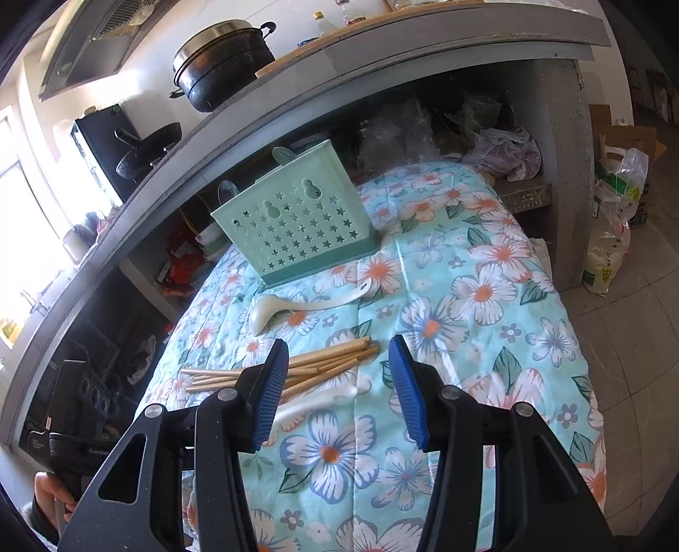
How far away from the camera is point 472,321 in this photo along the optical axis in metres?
0.20

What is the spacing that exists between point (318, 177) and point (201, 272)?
77.5cm

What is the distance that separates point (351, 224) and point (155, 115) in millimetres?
1295

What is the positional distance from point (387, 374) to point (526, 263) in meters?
0.17

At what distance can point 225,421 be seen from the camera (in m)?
0.06

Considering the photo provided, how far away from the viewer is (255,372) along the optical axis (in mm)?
91

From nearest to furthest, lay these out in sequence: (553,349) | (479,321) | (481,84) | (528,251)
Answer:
(553,349)
(479,321)
(528,251)
(481,84)

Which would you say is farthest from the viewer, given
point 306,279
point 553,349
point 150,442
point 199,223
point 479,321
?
point 199,223

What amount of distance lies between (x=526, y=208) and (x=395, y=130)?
0.38 metres

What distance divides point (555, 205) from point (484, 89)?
0.35 metres

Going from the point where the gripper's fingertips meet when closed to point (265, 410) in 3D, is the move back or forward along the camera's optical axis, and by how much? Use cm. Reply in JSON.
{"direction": "back", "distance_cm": 5.0}

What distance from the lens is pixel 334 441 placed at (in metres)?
0.17

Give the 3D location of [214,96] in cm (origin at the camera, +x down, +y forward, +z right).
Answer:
(-48.0, 50.0, -31.6)

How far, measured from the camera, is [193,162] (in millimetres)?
447

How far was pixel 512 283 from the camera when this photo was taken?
200mm

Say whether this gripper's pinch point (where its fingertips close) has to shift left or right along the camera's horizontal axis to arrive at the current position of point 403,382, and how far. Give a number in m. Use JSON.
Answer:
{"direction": "right", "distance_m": 0.025}

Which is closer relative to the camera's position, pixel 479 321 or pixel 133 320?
pixel 479 321

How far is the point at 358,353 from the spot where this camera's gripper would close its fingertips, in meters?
0.09

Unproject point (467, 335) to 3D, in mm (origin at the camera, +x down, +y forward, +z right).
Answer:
(44, 189, 106)

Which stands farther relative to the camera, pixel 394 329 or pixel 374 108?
pixel 374 108

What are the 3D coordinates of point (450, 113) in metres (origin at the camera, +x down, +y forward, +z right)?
(-0.486, 0.594, 0.333)

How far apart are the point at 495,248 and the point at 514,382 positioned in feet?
0.48

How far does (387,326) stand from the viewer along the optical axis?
0.23 metres

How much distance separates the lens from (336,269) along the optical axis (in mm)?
321

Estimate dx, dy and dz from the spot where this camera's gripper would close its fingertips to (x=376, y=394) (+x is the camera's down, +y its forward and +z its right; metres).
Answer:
(0.050, 0.055, 0.029)

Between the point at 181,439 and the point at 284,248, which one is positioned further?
the point at 284,248

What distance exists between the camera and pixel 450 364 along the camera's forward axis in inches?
7.05
